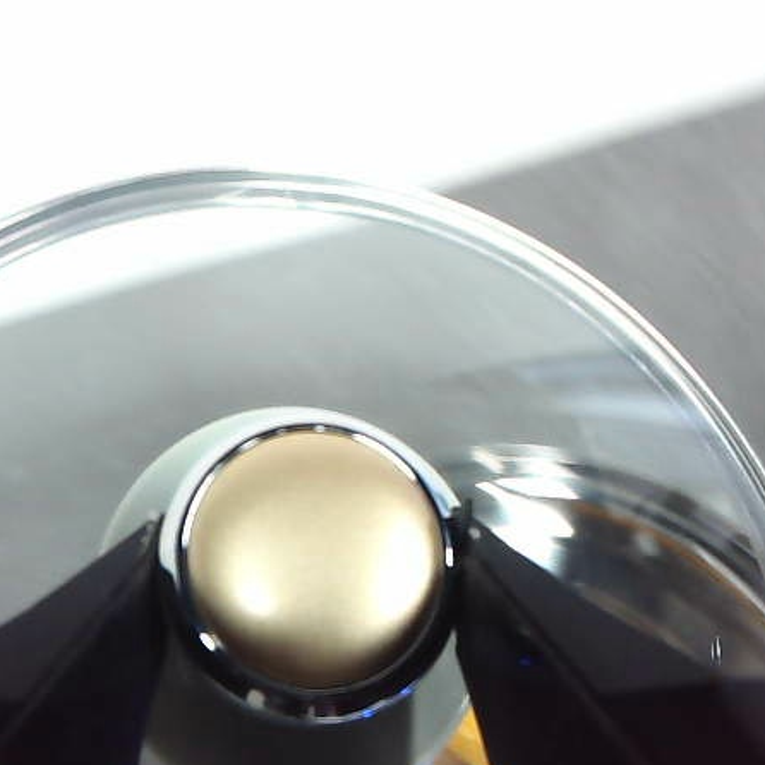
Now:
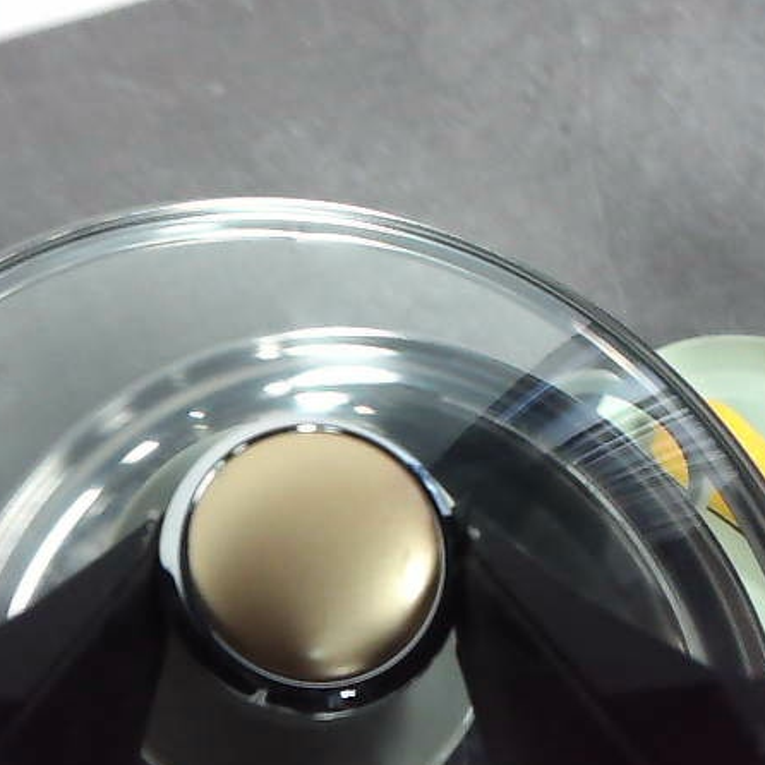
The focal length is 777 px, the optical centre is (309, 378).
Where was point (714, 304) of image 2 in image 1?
out of view
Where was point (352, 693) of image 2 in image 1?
moved
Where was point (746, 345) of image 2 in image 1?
out of view
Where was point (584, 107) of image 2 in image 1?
[759, 290]
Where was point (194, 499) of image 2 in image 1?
moved
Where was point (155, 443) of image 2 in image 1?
hidden
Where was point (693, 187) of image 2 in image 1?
out of view
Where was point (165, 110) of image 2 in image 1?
[390, 289]
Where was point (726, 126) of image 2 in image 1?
out of view
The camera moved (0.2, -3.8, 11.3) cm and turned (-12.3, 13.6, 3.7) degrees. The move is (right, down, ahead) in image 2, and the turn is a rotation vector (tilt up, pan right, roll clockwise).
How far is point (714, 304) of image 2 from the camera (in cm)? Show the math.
In image 1: out of view, so can't triangulate
Depth by eye ≈ 48.6 cm
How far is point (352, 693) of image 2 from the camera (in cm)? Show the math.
In image 1: it moved, so can't triangulate
Depth by eye ≈ 10.8 cm
